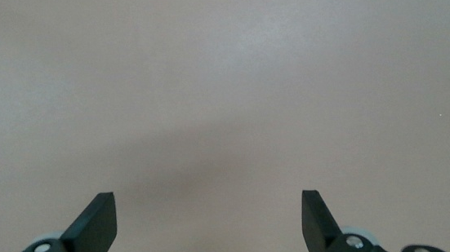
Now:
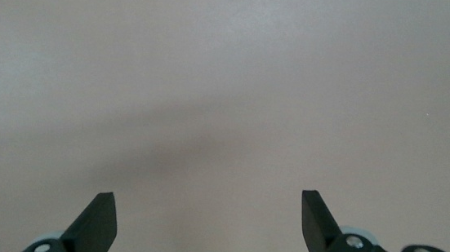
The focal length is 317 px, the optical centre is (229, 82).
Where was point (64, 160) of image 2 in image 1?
[89, 181]
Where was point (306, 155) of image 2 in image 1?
[324, 163]
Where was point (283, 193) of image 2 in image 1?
hidden
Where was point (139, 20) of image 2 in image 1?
[154, 43]
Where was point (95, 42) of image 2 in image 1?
[114, 66]
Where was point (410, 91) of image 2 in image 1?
[421, 94]
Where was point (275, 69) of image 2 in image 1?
[287, 81]
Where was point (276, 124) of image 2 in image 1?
[292, 134]
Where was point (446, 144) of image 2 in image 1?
out of view
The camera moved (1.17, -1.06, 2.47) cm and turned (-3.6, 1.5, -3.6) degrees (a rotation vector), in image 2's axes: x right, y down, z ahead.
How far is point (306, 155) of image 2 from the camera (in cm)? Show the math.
In image 1: (324, 163)
Lens distortion: small
Without the rotation = (324, 163) rotated by (3.6, -1.5, 3.6) degrees = (309, 147)
Disparity in y = 147 − 155 = -8 px, too small to triangulate
Depth ≈ 64.5 cm
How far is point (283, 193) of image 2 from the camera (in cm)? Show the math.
In image 1: hidden, so can't triangulate
Depth ≈ 65.2 cm
